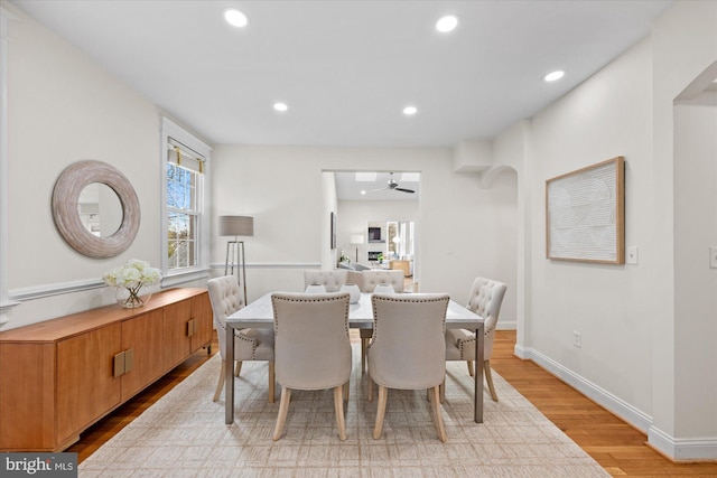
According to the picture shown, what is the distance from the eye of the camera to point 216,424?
85.7 inches

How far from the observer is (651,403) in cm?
205

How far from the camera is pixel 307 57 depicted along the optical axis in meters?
2.33

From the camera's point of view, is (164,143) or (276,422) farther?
(164,143)

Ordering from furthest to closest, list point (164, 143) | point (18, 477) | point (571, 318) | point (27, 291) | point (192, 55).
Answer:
point (164, 143) > point (571, 318) > point (192, 55) > point (27, 291) > point (18, 477)

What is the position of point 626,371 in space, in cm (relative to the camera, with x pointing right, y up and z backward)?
(188, -93, -226)

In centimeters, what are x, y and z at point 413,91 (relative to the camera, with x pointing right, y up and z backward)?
(49, 131, -286)

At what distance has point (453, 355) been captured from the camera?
2.38 meters

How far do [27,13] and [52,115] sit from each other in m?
0.58

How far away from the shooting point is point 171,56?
92.3 inches

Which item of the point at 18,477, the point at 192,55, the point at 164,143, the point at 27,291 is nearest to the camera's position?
the point at 18,477

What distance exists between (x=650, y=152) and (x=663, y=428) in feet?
5.48

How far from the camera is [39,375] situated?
5.46ft

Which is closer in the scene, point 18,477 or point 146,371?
point 18,477

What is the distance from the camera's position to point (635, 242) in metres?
2.19

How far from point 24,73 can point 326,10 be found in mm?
1867

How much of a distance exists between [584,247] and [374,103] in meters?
2.24

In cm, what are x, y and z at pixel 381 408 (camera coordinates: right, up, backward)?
(14, -105, -200)

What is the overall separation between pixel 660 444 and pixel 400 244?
981cm

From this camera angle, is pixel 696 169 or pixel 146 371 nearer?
pixel 696 169

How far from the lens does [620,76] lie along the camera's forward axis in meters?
2.32

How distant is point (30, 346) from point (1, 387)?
25 centimetres

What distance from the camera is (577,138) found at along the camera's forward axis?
2.75m
